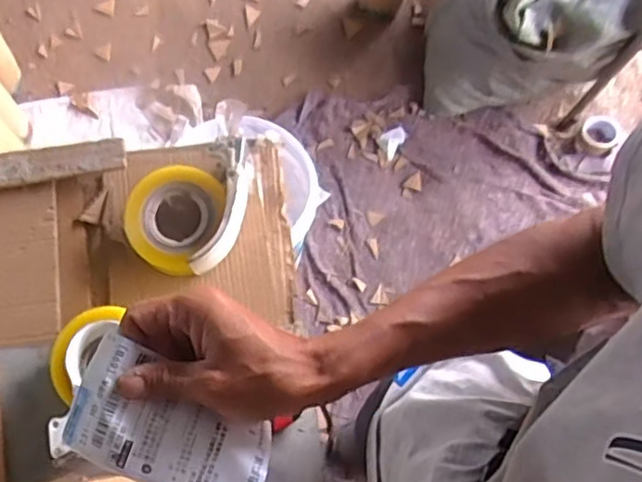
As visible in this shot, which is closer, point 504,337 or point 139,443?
point 139,443

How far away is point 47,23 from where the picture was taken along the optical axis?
182.2 cm

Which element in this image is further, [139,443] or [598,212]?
[598,212]

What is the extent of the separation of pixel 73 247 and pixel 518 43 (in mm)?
1078

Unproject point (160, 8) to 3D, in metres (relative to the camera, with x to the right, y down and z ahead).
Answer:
(-0.457, -0.647, 1.787)

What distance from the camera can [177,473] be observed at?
363 millimetres

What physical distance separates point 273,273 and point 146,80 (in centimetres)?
116.9

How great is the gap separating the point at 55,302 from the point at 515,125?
132.4cm

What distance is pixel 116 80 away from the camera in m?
1.736

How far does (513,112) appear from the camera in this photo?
67.16 inches

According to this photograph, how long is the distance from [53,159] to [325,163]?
3.188 ft

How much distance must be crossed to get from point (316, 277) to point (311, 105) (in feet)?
1.525

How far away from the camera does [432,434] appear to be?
50.2 cm

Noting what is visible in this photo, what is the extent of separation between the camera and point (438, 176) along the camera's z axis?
1666 millimetres

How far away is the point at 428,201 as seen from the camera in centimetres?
166.6

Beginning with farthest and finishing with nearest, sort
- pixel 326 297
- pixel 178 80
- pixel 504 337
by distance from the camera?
pixel 178 80
pixel 326 297
pixel 504 337

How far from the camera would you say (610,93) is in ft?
5.672

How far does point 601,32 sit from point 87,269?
1.149m

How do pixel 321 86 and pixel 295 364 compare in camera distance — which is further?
pixel 321 86

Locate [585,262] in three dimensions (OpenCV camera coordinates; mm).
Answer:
(176, 16, 436)

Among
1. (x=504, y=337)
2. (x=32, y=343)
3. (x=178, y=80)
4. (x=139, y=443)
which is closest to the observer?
(x=139, y=443)

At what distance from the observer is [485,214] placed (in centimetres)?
160.2

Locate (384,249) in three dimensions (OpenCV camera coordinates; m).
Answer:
(0.153, 0.024, 1.587)
